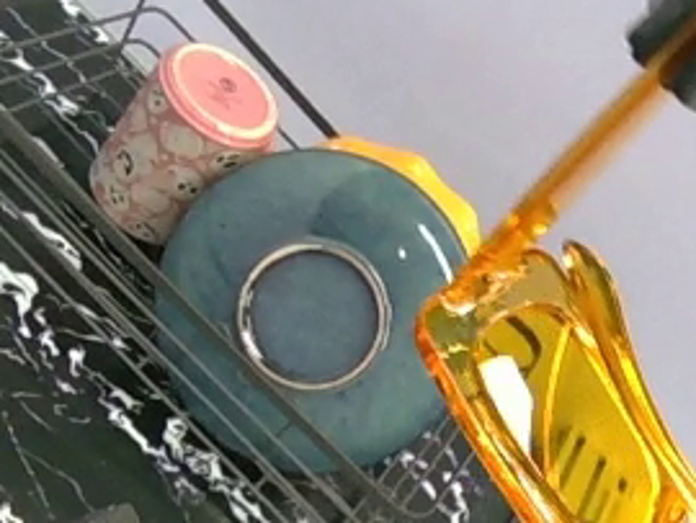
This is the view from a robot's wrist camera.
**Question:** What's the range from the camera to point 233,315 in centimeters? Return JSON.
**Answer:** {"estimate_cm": 64.2}

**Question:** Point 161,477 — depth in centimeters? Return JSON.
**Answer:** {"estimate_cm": 63.6}

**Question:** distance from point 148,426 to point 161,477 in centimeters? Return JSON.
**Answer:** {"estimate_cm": 3.7}

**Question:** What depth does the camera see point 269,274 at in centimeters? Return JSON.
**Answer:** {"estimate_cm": 63.9}

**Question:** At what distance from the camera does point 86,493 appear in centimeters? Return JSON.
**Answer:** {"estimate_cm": 60.2}

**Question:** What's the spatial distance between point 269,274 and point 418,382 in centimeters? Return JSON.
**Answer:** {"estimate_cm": 11.6}

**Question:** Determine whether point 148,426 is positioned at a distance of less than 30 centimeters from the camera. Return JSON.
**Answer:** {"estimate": false}

